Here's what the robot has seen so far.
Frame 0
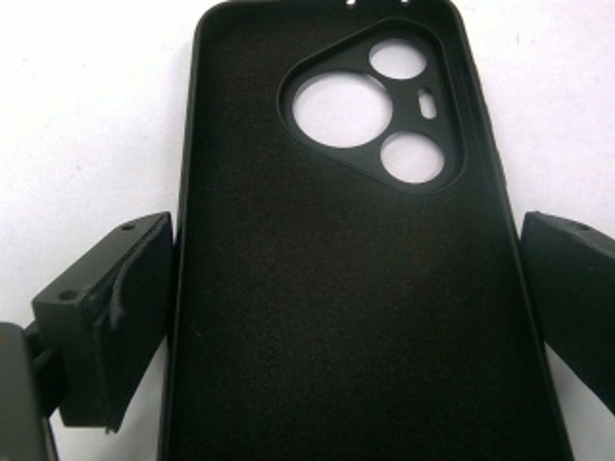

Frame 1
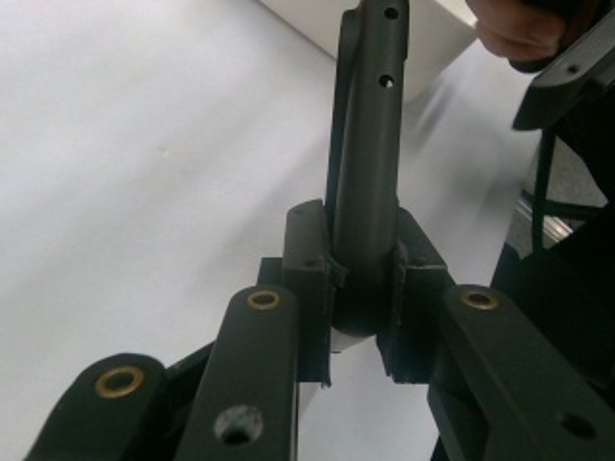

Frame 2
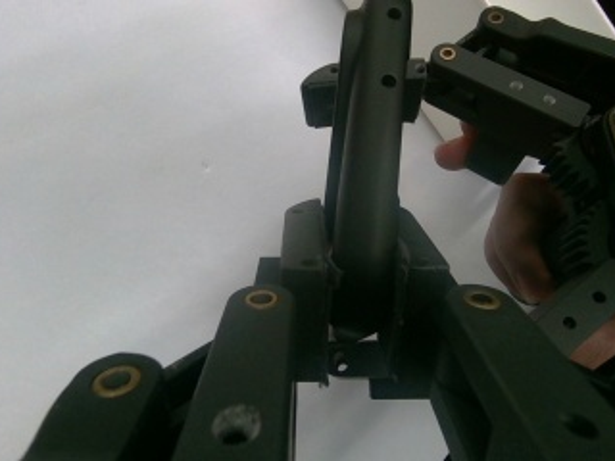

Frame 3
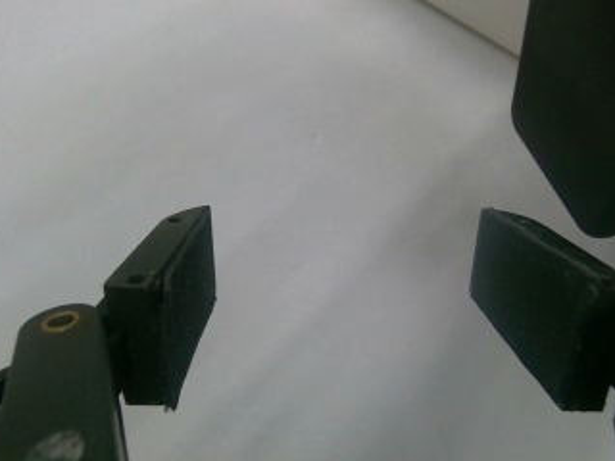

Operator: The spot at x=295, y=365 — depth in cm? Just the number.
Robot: 18.0
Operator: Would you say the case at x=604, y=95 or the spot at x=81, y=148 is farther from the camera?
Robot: spot at x=81, y=148
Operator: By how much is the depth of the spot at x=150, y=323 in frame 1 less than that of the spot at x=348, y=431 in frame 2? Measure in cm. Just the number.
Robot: 3.4
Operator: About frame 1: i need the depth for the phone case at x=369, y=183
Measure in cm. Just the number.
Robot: 9.0
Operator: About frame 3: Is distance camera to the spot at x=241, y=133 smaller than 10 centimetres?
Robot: no
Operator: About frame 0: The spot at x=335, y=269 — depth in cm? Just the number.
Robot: 9.0
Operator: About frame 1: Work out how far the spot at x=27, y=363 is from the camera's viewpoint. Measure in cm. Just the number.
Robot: 19.7
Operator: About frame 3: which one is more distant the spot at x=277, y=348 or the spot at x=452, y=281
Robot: spot at x=452, y=281
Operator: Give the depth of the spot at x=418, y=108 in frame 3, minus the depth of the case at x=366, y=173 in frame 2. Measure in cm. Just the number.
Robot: 17.7
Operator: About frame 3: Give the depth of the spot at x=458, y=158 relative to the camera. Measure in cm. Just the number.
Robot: 25.1
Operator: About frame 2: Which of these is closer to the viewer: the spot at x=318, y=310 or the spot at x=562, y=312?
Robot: spot at x=318, y=310
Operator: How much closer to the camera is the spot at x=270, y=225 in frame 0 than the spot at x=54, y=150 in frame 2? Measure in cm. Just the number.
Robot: 12.8
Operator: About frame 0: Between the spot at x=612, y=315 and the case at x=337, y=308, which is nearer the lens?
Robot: spot at x=612, y=315
